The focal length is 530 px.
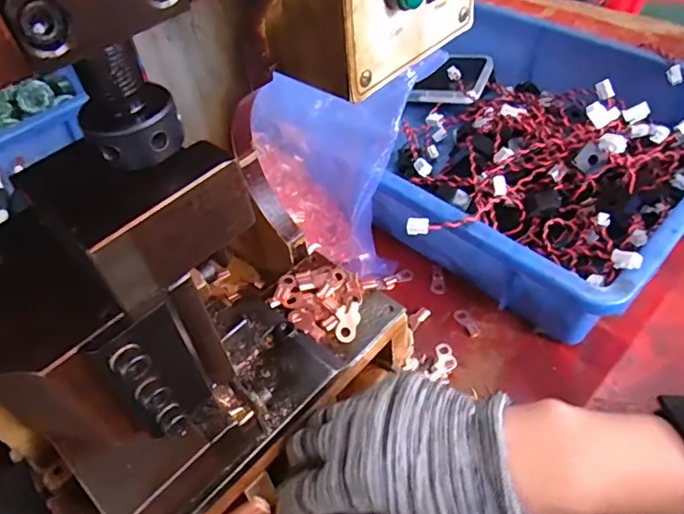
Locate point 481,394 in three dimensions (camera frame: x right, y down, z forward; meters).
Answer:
(0.093, 0.092, 0.354)

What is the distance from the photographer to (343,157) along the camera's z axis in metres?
0.401

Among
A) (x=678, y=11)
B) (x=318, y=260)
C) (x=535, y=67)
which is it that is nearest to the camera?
(x=318, y=260)

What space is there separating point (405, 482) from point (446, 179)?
0.276 metres

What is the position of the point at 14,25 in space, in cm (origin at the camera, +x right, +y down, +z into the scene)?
(-7.2, -5.1, 11.6)

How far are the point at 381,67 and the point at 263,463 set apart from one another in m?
0.212

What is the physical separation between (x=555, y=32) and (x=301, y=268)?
373mm

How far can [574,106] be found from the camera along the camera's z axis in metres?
0.515

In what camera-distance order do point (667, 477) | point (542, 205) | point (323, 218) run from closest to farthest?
point (667, 477)
point (542, 205)
point (323, 218)

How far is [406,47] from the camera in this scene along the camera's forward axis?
26.3 centimetres

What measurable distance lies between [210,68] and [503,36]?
389mm

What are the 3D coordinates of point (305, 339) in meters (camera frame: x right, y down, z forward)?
(-0.022, 0.049, 0.312)

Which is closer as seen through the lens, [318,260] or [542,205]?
[318,260]

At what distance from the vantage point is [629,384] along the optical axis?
0.347 m

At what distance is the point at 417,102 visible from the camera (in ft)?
1.853

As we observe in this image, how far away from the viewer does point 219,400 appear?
0.255 meters

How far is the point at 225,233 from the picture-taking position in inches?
7.08

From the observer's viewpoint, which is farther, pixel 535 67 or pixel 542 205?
pixel 535 67

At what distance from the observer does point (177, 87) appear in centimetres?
33.4

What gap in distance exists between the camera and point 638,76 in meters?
0.484

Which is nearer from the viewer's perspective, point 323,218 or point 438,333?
point 438,333

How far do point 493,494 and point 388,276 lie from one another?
0.714 feet

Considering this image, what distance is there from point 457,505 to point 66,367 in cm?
17.1
